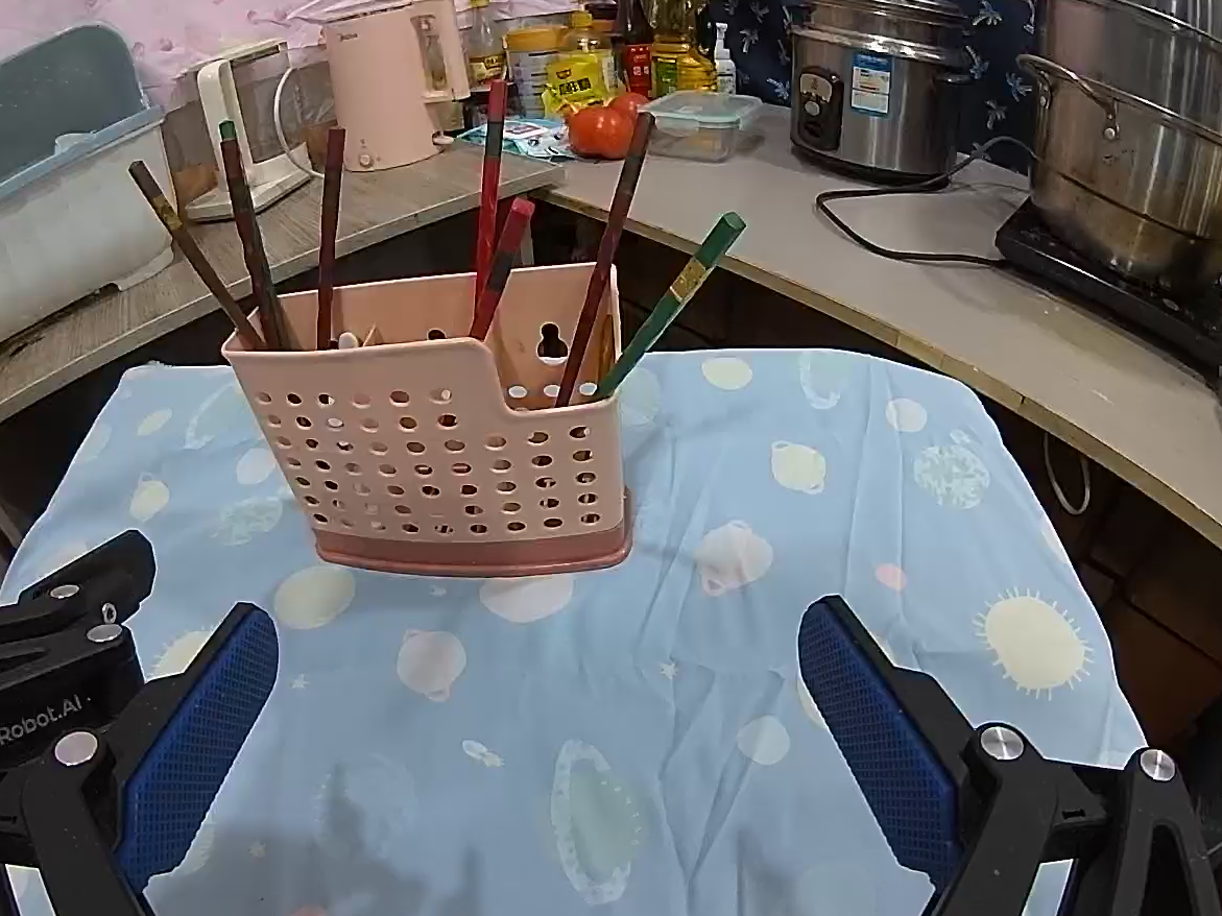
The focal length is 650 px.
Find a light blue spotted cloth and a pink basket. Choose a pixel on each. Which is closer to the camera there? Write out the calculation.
Light blue spotted cloth: at (544, 827), depth ≈ 23.4 cm
Pink basket: at (416, 465), depth ≈ 30.4 cm
Compare the depths: 23.4 < 30.4
Closer: light blue spotted cloth
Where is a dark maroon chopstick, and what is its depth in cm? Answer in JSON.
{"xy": [584, 324], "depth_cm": 29.9}
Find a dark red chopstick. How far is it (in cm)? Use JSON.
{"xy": [335, 136], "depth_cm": 27.8}
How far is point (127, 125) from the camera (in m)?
0.510
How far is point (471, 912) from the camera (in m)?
0.206
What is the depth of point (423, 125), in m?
0.806
